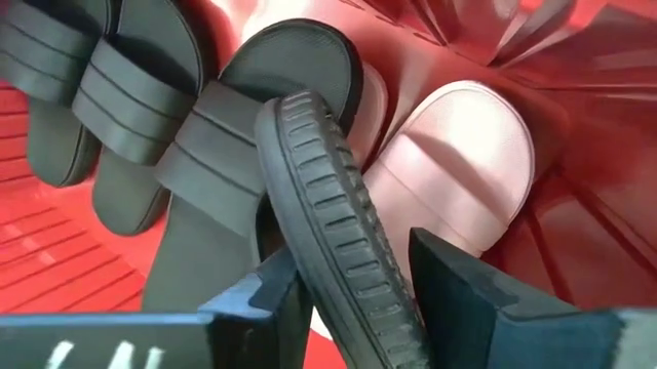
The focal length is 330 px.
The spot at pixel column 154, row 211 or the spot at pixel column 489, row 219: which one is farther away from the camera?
the spot at pixel column 154, row 211
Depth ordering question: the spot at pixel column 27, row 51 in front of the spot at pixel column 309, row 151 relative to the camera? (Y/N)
N
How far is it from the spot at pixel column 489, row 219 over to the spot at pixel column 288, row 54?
158 mm
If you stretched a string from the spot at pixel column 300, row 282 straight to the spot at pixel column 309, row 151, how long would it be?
31 mm
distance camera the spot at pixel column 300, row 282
77 mm
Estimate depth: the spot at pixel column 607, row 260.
127 mm
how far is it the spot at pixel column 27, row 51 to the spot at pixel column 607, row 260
445 mm
